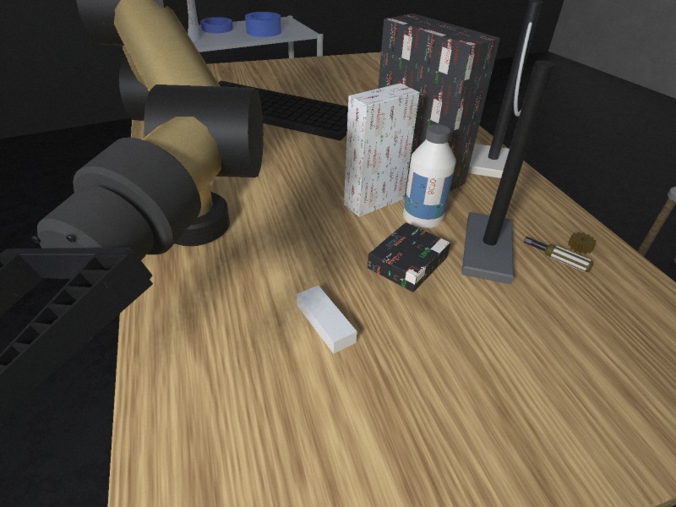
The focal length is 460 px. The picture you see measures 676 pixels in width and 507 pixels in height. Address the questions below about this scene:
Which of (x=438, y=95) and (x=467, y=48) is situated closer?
(x=467, y=48)

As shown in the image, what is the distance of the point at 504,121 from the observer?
0.750 m

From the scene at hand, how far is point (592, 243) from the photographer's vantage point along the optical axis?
62.4 cm

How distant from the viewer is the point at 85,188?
0.280 metres

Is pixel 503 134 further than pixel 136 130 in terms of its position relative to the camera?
No

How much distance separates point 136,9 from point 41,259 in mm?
246

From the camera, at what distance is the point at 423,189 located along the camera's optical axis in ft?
2.050

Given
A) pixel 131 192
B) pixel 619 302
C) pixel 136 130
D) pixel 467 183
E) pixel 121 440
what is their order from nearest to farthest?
pixel 131 192 < pixel 121 440 < pixel 619 302 < pixel 467 183 < pixel 136 130

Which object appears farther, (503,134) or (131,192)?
(503,134)

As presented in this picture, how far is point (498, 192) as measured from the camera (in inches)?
22.28

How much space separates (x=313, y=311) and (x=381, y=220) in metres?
0.220

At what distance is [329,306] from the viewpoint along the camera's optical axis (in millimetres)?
514

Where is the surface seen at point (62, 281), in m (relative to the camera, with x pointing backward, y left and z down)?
(-1.801, 1.084, 0.111)

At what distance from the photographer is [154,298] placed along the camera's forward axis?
0.541 m

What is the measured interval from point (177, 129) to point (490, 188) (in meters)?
0.561

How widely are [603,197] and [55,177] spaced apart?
2.857m

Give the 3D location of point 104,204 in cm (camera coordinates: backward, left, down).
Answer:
(-27.1, 13.8, -2.9)

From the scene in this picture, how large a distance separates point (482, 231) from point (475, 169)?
18.4 centimetres

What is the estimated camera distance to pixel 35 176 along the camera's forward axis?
7.840ft

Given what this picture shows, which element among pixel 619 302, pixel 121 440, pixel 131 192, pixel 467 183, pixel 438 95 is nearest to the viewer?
pixel 131 192

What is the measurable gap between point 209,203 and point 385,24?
36.9cm

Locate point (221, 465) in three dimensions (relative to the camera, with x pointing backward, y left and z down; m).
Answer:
(-0.394, 0.100, 0.182)

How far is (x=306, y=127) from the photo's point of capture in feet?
2.885
